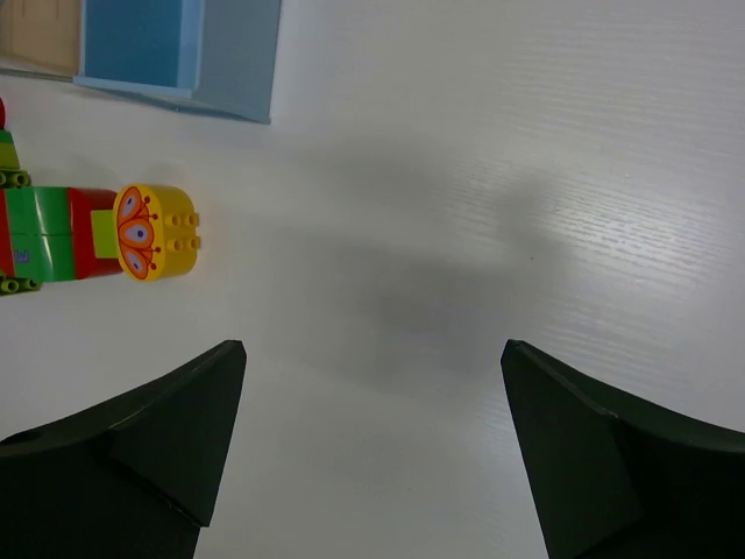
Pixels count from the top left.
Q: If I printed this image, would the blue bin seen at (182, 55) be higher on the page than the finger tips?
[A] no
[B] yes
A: [B]
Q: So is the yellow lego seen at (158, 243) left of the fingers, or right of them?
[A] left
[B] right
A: [A]
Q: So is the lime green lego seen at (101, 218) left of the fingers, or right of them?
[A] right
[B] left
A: [B]
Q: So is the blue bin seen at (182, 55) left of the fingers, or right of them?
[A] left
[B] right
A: [A]
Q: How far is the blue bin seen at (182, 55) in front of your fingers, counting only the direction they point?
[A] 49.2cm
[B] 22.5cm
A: [B]
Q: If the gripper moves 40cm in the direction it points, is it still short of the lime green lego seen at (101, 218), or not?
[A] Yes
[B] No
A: [B]
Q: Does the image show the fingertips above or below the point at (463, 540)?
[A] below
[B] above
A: [B]
